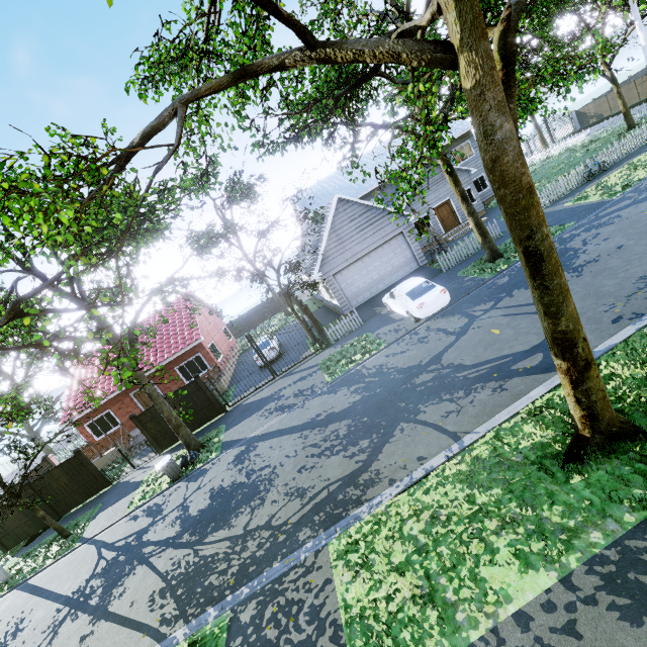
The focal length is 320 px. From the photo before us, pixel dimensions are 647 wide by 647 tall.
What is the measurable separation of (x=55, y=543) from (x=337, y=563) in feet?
51.6

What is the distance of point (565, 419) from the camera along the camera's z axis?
6.07 meters

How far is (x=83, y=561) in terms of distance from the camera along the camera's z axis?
38.3 ft

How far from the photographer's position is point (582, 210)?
15156 millimetres

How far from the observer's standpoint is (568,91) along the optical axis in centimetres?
719

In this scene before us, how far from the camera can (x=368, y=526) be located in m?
6.39

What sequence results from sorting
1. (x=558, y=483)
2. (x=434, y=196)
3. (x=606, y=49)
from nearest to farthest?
(x=558, y=483)
(x=606, y=49)
(x=434, y=196)

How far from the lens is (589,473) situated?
16.4 ft

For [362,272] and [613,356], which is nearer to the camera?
[613,356]

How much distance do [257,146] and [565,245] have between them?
12337 millimetres

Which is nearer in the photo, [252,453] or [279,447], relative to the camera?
[279,447]

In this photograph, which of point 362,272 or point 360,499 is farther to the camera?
point 362,272

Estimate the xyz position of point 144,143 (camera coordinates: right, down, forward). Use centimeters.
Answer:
(-332, -334, 599)

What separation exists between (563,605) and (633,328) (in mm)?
6230

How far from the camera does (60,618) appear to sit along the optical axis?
938 cm

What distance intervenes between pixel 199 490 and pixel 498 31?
45.8 ft

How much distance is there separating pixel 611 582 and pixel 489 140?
5.50 meters

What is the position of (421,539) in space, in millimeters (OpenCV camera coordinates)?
(1677, 3711, 5562)

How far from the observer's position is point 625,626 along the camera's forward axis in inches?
136

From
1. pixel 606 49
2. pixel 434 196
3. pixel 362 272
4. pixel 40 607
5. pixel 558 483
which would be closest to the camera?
pixel 558 483

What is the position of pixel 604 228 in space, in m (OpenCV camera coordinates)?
(10.71, -3.61, 12.35)

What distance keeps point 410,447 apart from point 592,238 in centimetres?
1109

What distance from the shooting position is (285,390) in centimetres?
1548
